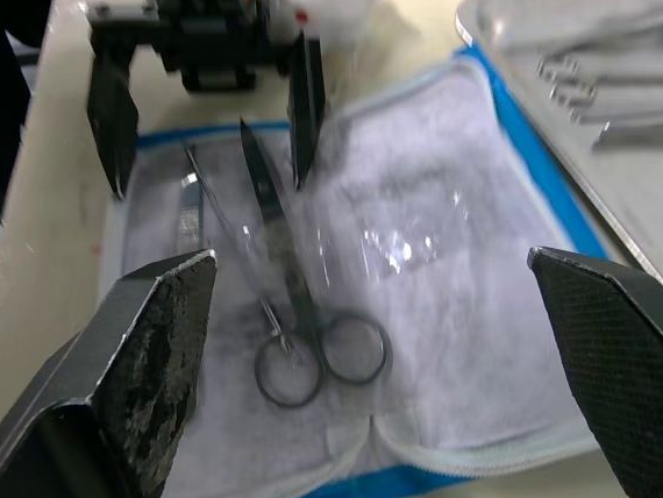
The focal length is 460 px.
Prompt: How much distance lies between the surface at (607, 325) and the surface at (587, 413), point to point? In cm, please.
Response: Just about 1.9 cm.

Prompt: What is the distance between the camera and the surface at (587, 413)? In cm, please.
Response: 8.2 cm or so.

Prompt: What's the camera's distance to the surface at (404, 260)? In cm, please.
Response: That's 16.6 cm.

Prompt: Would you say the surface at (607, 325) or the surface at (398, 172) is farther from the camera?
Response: The surface at (398, 172) sits farther back.

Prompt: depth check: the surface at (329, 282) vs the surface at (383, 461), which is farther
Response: The surface at (329, 282) sits farther back.

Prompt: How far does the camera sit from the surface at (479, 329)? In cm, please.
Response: Estimated at 15.1 cm.

